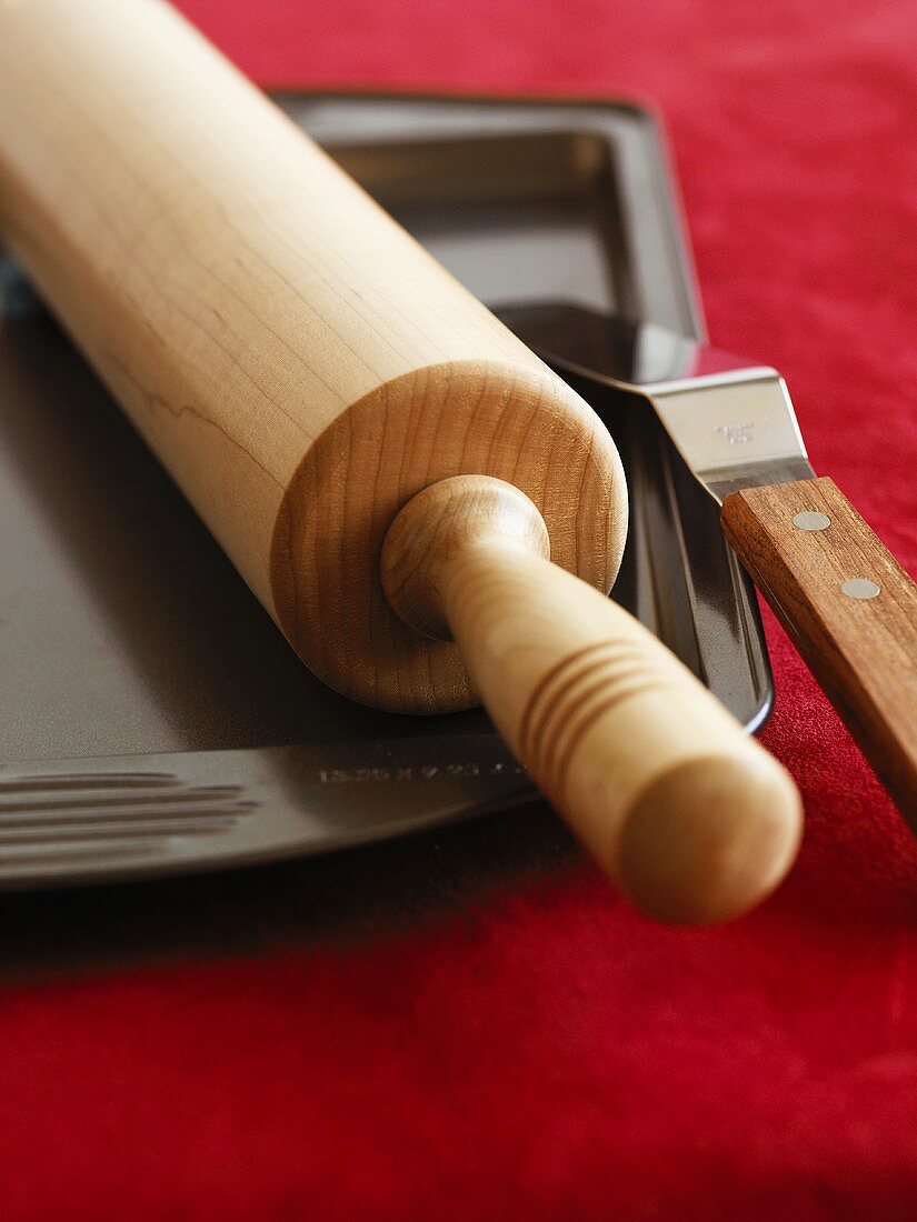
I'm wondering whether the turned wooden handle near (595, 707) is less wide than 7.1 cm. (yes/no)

yes

